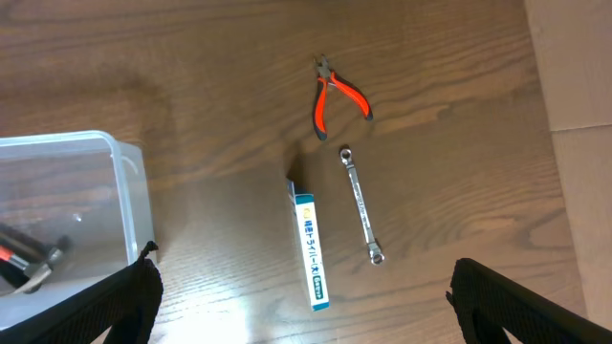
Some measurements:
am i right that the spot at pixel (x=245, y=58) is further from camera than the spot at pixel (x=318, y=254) yes
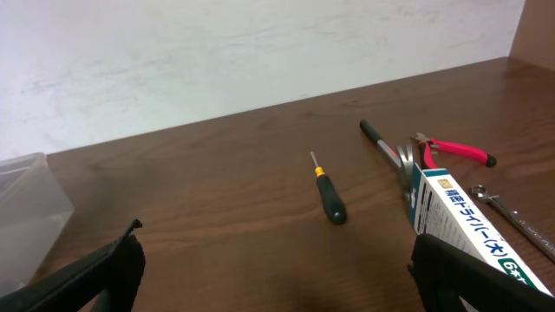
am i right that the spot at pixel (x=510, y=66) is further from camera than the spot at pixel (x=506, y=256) yes
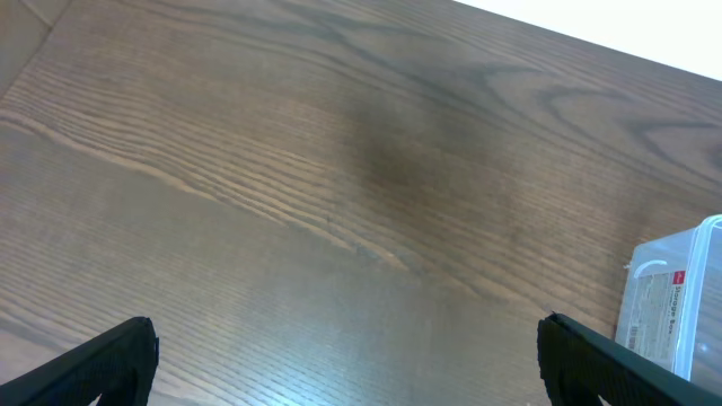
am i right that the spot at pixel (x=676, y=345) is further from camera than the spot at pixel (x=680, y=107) no
